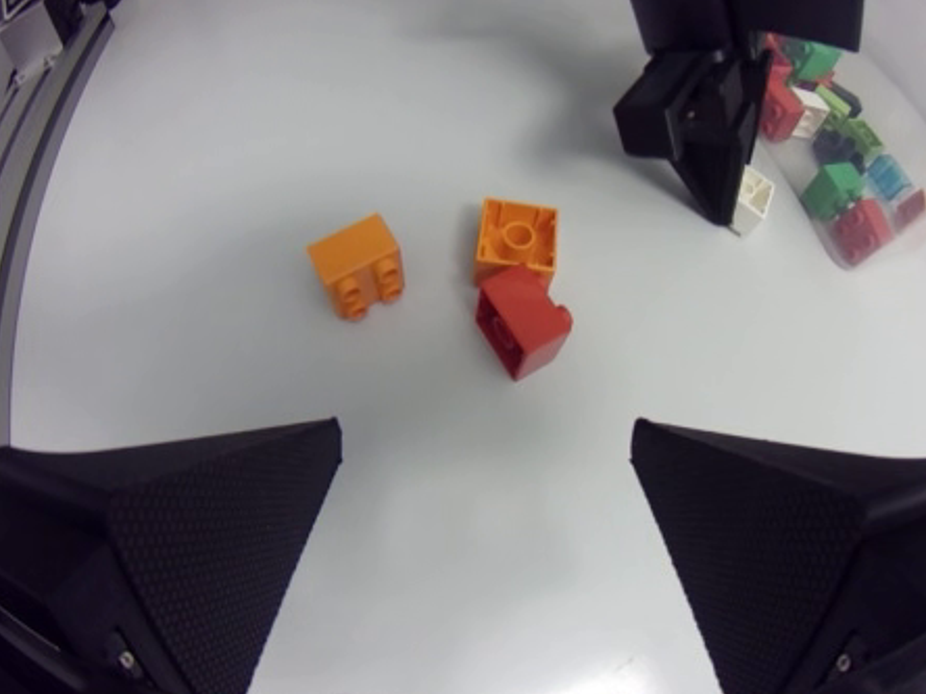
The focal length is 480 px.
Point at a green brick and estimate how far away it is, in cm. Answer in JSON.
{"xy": [833, 190], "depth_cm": 22.1}
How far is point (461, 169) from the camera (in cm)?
23.2
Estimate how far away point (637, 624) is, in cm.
14.7
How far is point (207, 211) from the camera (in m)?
0.209
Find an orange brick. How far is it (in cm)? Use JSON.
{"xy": [355, 257], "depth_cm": 16.9}
